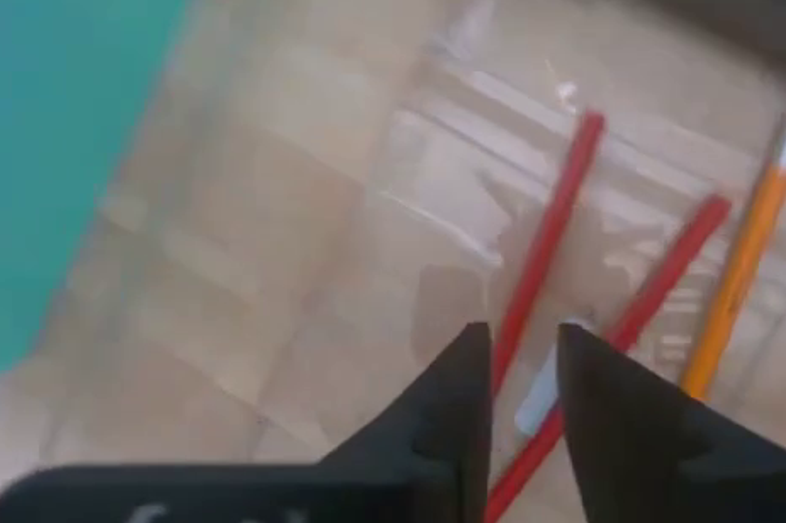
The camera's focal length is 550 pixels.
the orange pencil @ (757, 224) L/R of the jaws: right
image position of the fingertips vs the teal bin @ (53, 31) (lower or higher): lower
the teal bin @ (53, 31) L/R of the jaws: left
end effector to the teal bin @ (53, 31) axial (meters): 0.08
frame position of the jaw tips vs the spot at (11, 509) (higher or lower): higher
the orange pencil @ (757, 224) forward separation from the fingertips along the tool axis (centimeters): 6
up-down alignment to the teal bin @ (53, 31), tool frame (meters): up by 0.06
